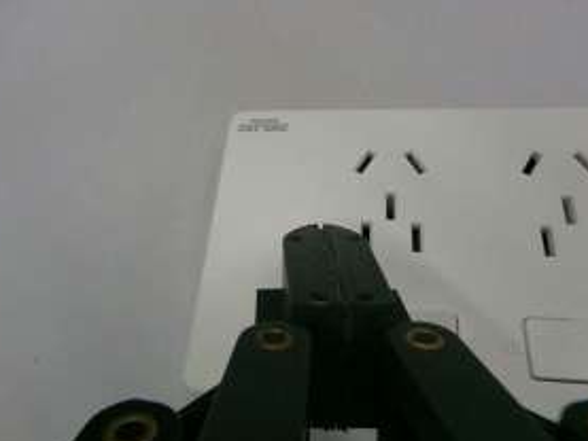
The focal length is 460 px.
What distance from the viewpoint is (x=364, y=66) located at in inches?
7.14

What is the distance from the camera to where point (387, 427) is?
0.073 m

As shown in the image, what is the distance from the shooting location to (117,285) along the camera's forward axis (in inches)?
5.76

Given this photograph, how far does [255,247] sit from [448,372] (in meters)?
0.067

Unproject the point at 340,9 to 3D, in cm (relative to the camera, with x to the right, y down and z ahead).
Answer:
(2.0, -9.0, 19.8)

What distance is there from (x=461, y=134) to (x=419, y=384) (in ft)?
0.295

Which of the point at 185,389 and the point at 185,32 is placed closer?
the point at 185,389

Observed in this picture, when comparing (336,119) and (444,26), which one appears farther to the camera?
(444,26)

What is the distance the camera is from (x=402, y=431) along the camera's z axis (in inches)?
2.69

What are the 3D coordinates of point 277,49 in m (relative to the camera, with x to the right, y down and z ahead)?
(-0.007, -0.070, 0.191)

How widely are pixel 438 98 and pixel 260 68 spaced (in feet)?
0.229

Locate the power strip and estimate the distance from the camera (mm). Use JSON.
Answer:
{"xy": [489, 213], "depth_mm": 119}

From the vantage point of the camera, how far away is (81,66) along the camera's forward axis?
0.199 metres

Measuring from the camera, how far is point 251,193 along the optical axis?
0.423 ft

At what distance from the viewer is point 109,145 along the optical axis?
175 mm

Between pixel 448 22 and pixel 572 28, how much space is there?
0.045 metres

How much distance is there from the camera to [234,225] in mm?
125

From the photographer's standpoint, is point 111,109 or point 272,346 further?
point 111,109
